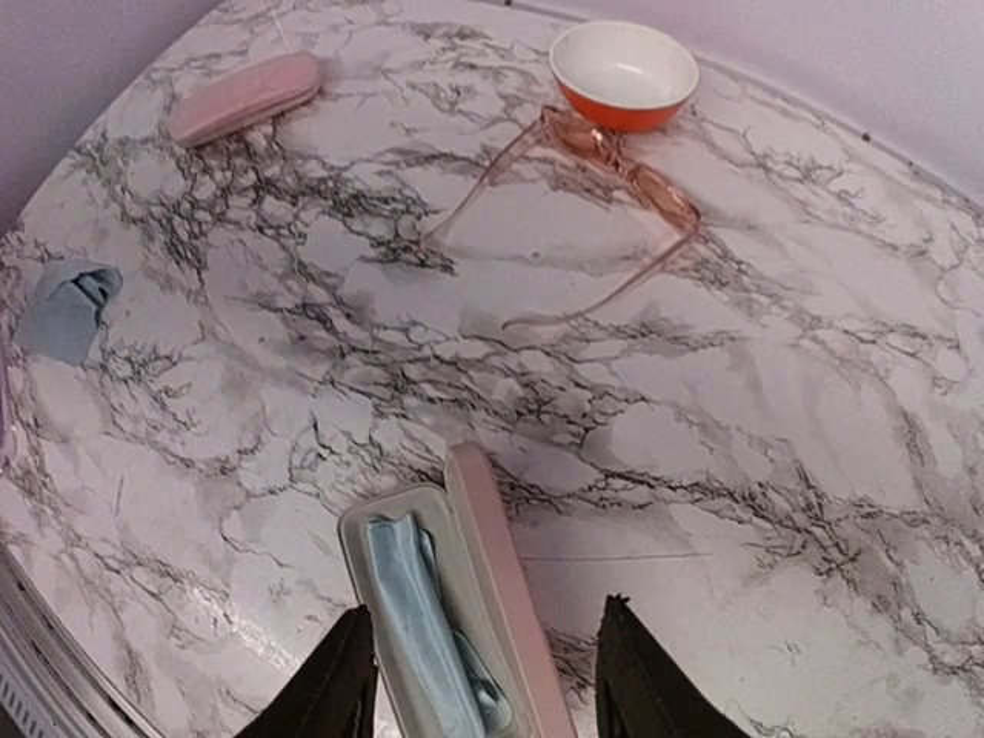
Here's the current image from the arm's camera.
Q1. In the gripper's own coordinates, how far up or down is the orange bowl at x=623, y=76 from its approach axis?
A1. 13.5 cm up

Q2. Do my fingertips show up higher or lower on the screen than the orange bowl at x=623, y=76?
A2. Lower

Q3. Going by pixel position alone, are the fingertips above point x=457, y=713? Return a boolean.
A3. True

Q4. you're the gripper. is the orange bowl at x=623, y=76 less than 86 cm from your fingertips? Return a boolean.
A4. True

